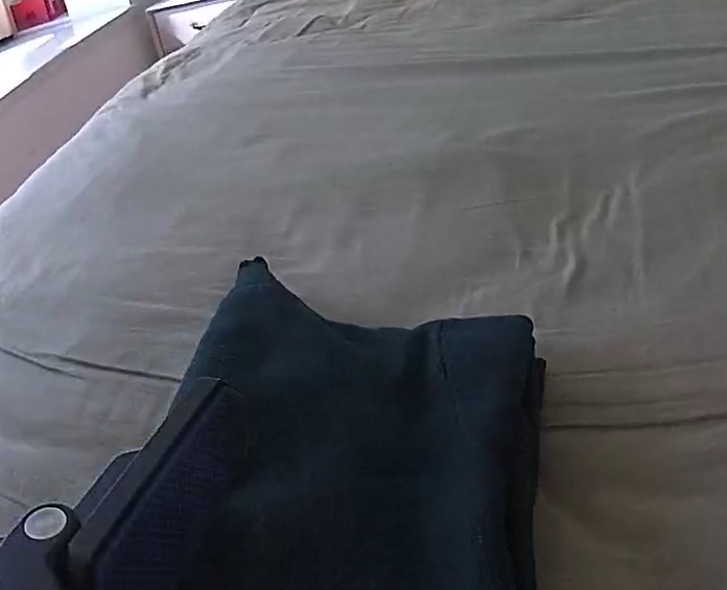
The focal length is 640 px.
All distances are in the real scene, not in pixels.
the spot at pixel (x=311, y=2) to the spot at pixel (x=607, y=117) straight line = 90.3 centimetres
lens-to-spot at pixel (x=500, y=491) distance = 37.1 centimetres
farther from viewpoint the spot at pixel (x=607, y=117) vs the spot at pixel (x=443, y=279) = The spot at pixel (x=607, y=117)
